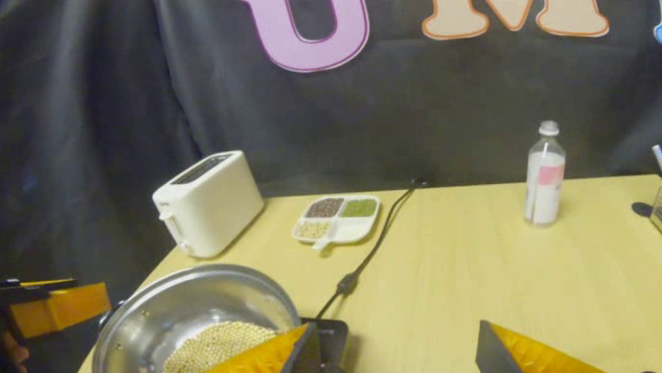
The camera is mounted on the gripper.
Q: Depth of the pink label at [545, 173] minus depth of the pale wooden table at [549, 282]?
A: about 59 mm
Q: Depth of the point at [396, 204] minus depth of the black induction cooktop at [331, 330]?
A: about 279 mm
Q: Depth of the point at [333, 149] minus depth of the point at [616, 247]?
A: about 371 mm
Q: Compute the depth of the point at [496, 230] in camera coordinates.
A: about 411 mm
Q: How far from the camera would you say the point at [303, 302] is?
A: about 382 mm
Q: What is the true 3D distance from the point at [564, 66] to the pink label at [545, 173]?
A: about 240 mm
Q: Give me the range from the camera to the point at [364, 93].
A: about 563 mm
